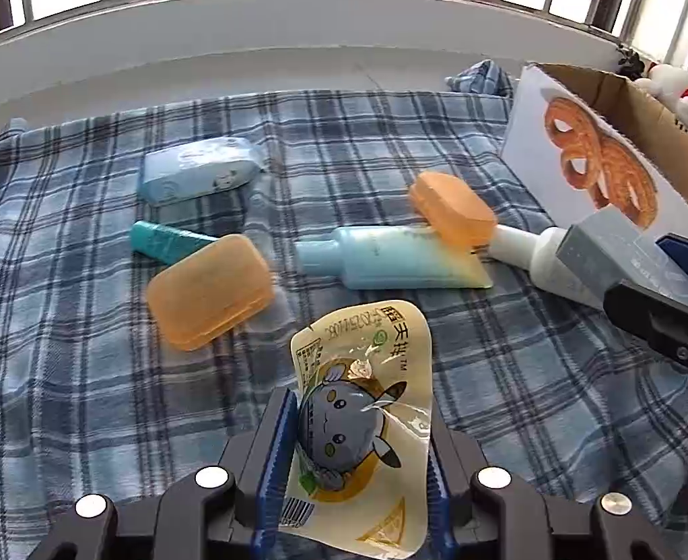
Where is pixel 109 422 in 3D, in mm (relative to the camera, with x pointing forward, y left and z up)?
(159, 108, -64)

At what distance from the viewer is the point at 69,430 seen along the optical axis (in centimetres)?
15.1

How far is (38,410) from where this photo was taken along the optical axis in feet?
0.493

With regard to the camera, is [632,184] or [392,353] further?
[632,184]

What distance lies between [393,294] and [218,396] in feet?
0.351

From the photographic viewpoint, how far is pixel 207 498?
0.224 ft

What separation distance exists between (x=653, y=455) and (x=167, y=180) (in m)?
0.329

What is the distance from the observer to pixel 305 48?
0.496m

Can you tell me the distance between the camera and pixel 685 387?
17.4cm

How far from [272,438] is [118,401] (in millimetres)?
119

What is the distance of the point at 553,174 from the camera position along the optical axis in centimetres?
27.3

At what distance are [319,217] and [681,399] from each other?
0.821 feet

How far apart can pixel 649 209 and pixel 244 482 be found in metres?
0.243

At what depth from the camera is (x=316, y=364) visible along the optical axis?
11.5 centimetres

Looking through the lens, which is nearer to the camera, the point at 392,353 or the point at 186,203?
the point at 392,353

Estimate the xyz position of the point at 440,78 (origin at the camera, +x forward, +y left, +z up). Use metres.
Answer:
(0.462, -0.119, 0.251)

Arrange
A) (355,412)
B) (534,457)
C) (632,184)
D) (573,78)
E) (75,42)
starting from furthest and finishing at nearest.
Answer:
(75,42)
(573,78)
(632,184)
(534,457)
(355,412)

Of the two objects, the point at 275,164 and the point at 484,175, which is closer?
the point at 275,164

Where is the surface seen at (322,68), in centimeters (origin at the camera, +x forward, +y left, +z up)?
(44.7, 2.7, 25.2)

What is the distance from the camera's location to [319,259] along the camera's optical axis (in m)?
0.213

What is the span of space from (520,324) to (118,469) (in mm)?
218

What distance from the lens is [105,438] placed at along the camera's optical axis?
0.505 feet

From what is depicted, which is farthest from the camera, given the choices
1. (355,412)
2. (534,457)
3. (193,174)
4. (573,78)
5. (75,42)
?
(75,42)
